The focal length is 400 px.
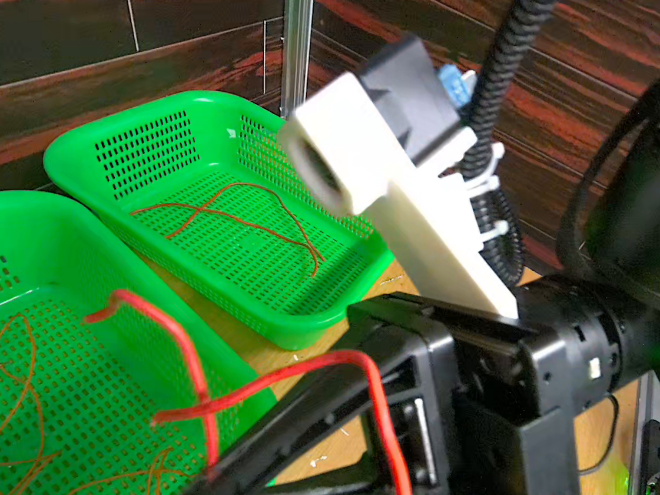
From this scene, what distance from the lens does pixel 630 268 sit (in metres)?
0.120

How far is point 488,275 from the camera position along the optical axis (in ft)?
0.387

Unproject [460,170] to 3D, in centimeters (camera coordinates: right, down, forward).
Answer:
(4.4, -2.3, 12.7)

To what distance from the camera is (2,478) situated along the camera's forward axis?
348 mm

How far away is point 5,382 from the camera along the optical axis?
40.0cm

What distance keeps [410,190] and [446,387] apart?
57 millimetres

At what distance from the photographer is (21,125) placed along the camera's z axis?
0.483m

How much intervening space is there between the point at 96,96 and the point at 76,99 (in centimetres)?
2.2

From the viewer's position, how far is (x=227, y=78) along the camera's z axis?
679mm

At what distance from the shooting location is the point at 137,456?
1.191 ft

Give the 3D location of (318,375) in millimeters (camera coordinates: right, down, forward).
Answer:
(-2, 37, 121)

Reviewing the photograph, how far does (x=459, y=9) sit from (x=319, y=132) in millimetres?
554

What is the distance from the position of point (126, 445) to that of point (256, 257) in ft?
0.794

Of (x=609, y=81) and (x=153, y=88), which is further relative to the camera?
(x=153, y=88)

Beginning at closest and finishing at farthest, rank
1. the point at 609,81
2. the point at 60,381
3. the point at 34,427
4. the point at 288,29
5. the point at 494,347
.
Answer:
1. the point at 494,347
2. the point at 34,427
3. the point at 60,381
4. the point at 609,81
5. the point at 288,29

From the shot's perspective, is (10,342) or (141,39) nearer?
(10,342)

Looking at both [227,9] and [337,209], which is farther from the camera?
[227,9]

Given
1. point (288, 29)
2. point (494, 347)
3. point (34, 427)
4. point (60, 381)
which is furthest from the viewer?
point (288, 29)

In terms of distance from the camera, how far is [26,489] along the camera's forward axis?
13.50 inches

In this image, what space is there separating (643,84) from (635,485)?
45.2 cm

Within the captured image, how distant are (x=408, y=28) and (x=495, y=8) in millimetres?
133

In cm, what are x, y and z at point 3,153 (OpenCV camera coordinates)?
(-32.5, -8.6, 48.2)

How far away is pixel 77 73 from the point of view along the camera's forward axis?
19.76 inches
